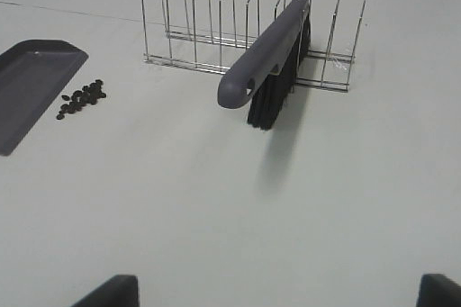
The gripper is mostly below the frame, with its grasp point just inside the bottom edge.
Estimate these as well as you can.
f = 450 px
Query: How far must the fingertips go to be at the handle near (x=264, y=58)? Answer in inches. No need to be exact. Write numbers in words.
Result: Fourteen inches.
